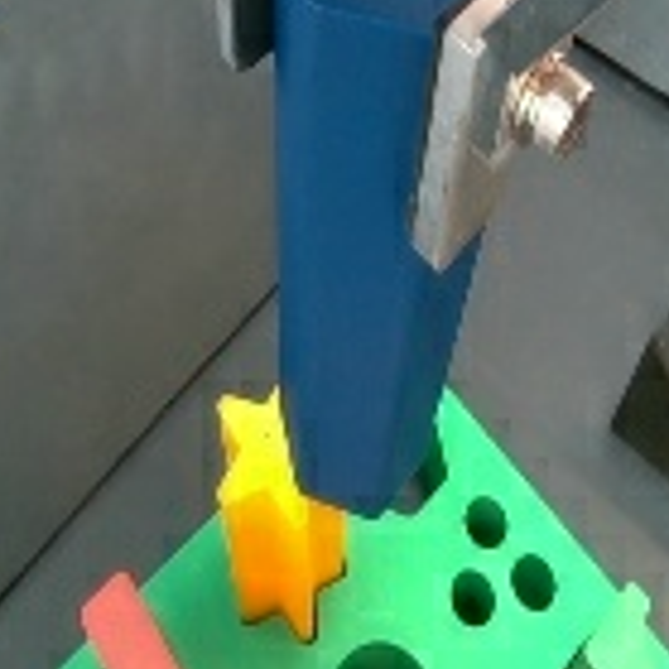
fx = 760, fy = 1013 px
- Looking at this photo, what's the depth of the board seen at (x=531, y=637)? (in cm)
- Maybe 37.3 cm.
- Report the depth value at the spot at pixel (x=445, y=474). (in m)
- Its depth is about 0.417 m.
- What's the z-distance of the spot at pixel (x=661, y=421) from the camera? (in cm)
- 44.3 cm, roughly.
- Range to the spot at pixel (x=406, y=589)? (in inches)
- Depth: 15.0 in.
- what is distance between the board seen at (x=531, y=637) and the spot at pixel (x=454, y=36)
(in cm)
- They're about 30.9 cm apart.
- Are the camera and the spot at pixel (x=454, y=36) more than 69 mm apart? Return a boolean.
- True
